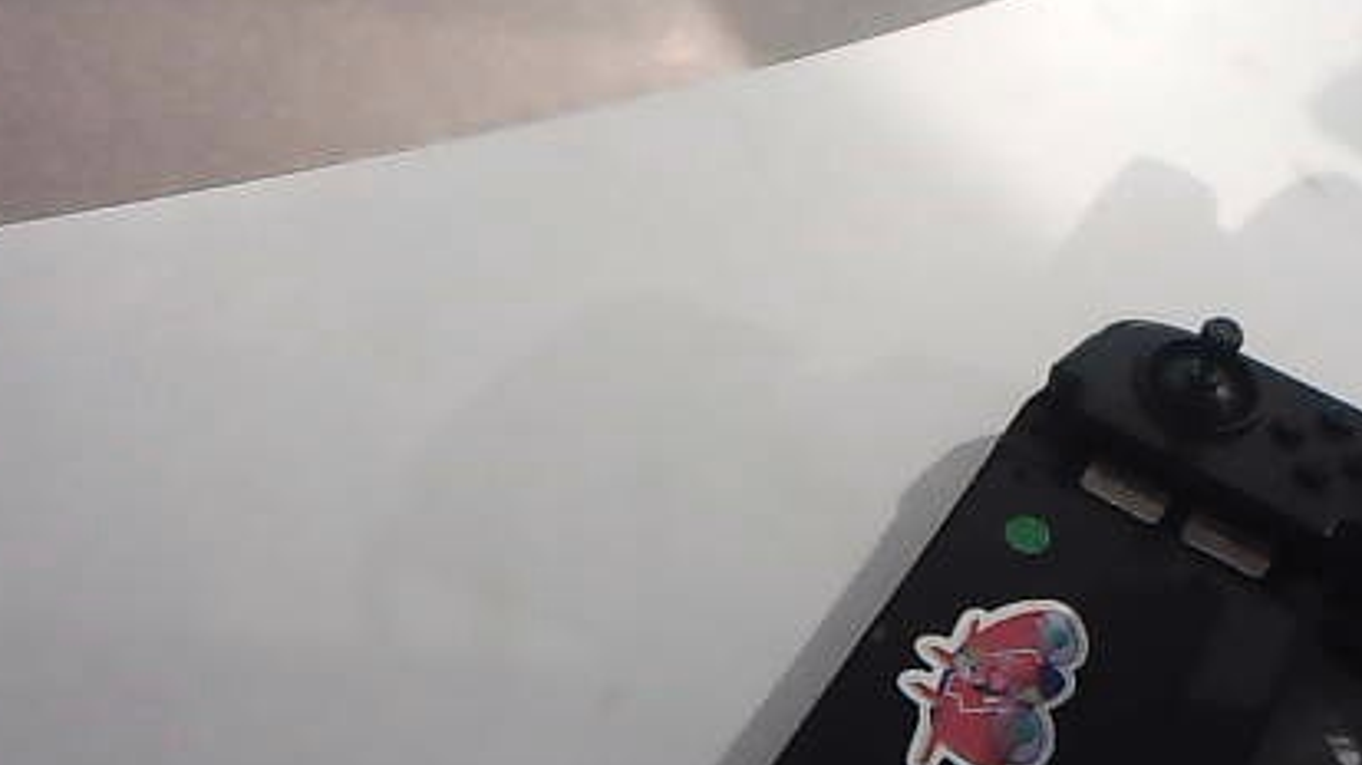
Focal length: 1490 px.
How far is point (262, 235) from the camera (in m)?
0.381
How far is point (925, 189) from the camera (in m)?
0.439
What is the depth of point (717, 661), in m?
0.328
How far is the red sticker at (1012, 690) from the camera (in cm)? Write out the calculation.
Real size ≈ 3.6 cm
Edges: (901, 690), (1073, 690)
Apparent size = 1073 - 901 = 172 px
Depth = focal length * real size / apparent size = 1490 * 3.6 / 172 = 31.2 cm
